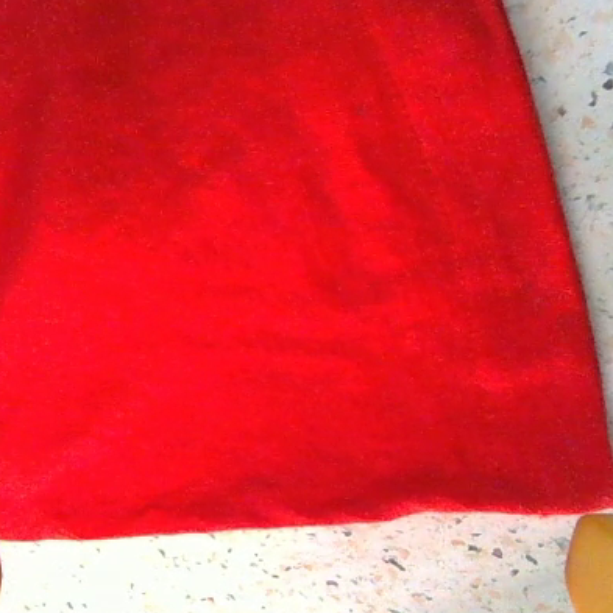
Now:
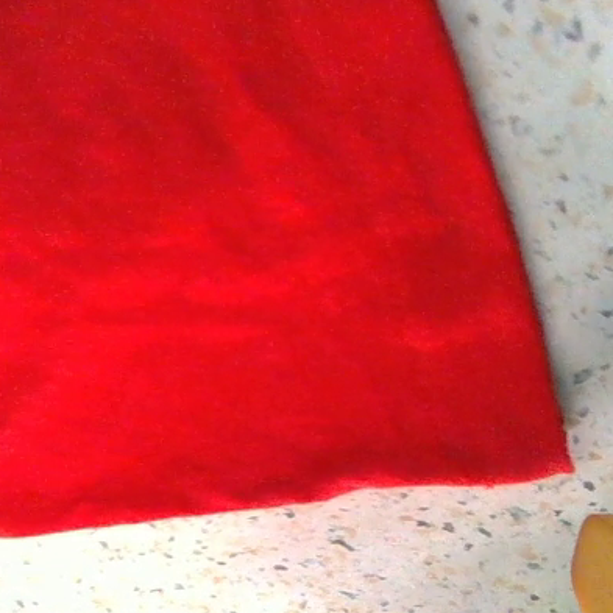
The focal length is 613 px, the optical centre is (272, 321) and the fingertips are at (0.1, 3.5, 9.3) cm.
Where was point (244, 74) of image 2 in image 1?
[357, 143]
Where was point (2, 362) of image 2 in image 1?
[92, 376]
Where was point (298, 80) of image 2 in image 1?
[406, 152]
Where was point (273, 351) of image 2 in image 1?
[352, 382]
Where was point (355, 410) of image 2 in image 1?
[423, 439]
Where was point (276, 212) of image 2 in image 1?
[370, 261]
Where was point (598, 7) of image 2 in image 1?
out of view
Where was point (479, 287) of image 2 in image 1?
[547, 338]
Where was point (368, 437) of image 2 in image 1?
[432, 465]
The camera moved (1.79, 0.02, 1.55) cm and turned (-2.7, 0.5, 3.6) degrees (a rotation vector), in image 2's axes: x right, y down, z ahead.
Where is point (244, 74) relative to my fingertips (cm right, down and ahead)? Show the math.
Same point in image 1: (357, 143)
Lens distortion: small
With the camera's turn undone = (357, 143) rotated by (2.7, -0.5, -3.6) degrees = (340, 107)
Disparity in x = 340 − 244 = 96 px
Pixels from centre = 340 − 272 = 68 px
Depth = (focal length × move right − pixels from centre × move ahead) ÷ disparity = (613 × 1.79 − 68 × 1.55) ÷ 96 = (1097.27 − 105.4) ÷ 96 = 991.87 ÷ 96 = 10.3 cm
Right of the camera = (x − centre x) × depth ÷ focal length = (244 − 272) × 10.3 ÷ 613 = -0.5 cm
Down from the camera = (y − centre y) × depth ÷ focal length = (74 − 321) × 10.3 ÷ 613 = -4.2 cm
Offset = (right, down, depth) − fingertips = (-0.5, -4.2, 10.3) − (0.1, 3.5, 9.3) = (-0.6, -7.7, 1.0) cm
Between the fingers? no
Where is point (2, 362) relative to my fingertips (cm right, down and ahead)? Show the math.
Same point in image 1: (92, 376)
Lens distortion: small
With the camera's turn undone = (92, 376) rotated by (2.7, -0.5, -3.6) degrees = (90, 358)
Disparity in x = 90 − 2 = 88 px
Pixels from centre = 90 − 272 = -182 px
Depth = (focal length × move right − pixels from centre × move ahead) ÷ disparity = (613 × 1.79 − (-182) × 1.55) ÷ 88 = (1097.27 − (-282.1)) ÷ 88 = 1379.37 ÷ 88 = 15.7 cm
Right of the camera = (x − centre x) × depth ÷ focal length = (2 − 272) × 15.7 ÷ 613 = -6.9 cm
Down from the camera = (y − centre y) × depth ÷ focal length = (362 − 321) × 15.7 ÷ 613 = 1.1 cm
Offset = (right, down, depth) − fingertips = (-6.9, 1.1, 15.7) − (0.1, 3.5, 9.3) = (-7.0, -2.4, 6.4) cm
Between the fingers? no
